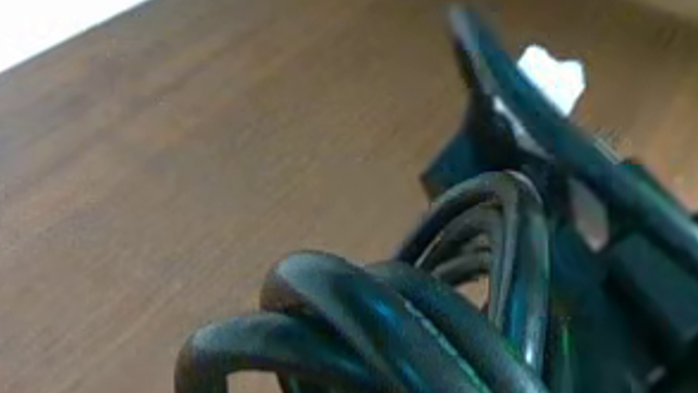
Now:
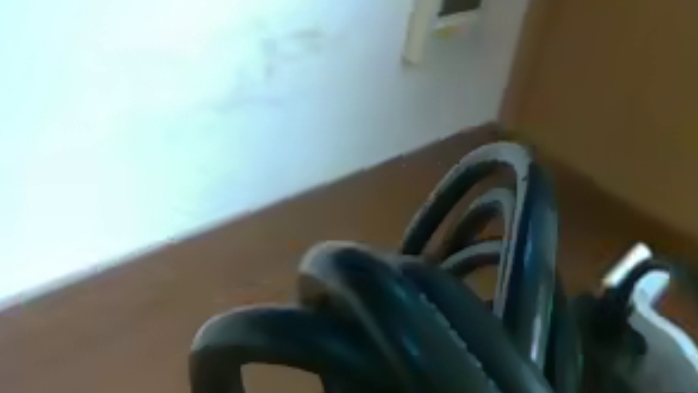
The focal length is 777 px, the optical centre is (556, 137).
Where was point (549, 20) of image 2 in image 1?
out of view
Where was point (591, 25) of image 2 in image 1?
out of view
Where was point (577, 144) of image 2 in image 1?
out of view
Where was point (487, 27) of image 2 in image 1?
out of view
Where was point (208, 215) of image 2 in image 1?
out of view
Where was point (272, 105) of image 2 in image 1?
out of view
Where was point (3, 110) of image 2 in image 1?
out of view
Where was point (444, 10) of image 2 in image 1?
out of view
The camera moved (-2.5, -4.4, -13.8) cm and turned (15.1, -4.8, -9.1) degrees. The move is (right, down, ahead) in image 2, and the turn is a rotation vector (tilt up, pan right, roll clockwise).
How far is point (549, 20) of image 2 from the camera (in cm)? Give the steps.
Same point in image 1: out of view, so can't triangulate
Estimated depth: about 105.6 cm
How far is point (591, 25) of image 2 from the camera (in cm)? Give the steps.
Same point in image 1: out of view, so can't triangulate
Estimated depth: about 102.3 cm
